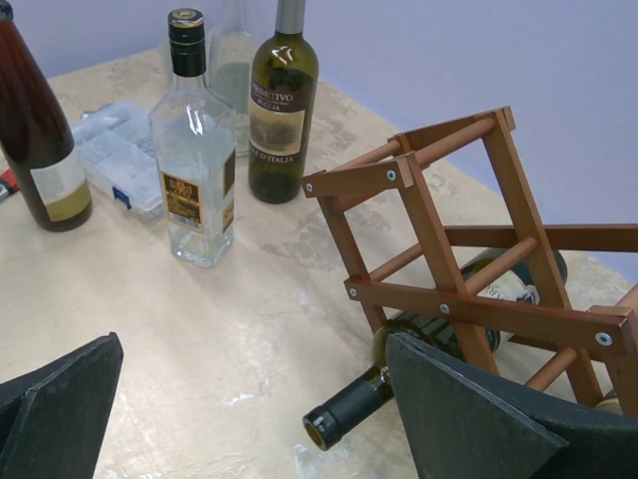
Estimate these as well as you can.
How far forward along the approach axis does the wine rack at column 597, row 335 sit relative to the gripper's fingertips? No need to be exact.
55mm
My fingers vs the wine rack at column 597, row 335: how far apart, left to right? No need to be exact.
Right by 182mm
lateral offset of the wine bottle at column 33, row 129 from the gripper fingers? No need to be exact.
Left by 225mm
